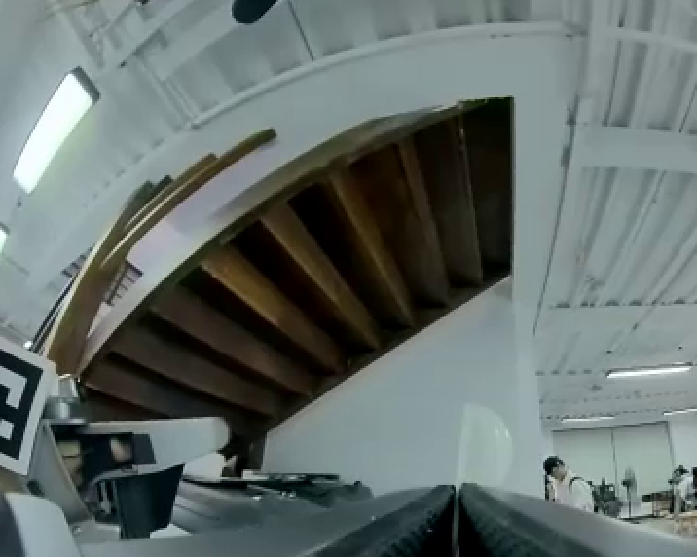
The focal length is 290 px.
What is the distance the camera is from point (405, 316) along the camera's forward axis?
1.817 m

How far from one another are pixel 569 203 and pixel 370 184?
946mm

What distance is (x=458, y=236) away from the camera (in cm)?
159.1

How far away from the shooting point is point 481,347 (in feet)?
5.710

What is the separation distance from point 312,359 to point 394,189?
3.680ft

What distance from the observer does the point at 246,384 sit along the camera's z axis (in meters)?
1.786

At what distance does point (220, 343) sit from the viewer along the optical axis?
4.682 feet

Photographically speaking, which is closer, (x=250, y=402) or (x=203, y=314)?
(x=203, y=314)

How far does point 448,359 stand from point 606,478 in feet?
12.506

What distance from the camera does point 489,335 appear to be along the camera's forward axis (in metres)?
1.759

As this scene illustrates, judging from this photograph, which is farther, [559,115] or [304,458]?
[304,458]

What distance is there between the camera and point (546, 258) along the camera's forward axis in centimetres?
150.2

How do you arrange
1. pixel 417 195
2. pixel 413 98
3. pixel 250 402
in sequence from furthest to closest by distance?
1. pixel 250 402
2. pixel 417 195
3. pixel 413 98

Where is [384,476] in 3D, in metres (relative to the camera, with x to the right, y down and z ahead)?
(0.148, 1.193, 1.554)

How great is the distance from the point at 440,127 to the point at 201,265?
104.9 cm

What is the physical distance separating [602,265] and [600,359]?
175.0cm

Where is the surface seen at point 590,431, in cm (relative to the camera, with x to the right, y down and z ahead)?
(354.6, 226.4, 298.0)

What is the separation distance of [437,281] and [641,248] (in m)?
1.528

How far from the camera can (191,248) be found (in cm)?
112.6

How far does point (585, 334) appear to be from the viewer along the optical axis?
2330mm

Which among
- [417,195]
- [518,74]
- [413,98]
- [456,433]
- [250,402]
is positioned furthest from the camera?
[250,402]

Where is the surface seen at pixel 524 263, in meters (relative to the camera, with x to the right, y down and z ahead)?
(1.044, -0.127, 1.578)
